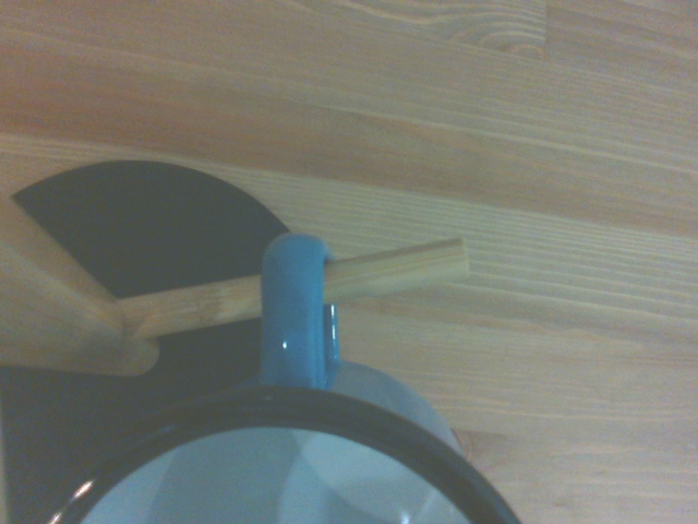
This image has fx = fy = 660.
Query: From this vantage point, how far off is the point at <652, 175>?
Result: It's 0.339 meters away.
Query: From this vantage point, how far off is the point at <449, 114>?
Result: It's 0.323 meters away.
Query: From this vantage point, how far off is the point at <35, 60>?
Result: It's 0.284 meters away.
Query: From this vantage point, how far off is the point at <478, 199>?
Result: It's 0.315 meters away.
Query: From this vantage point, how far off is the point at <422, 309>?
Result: It's 0.297 meters away.
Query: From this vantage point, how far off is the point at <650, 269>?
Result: It's 0.325 meters away.
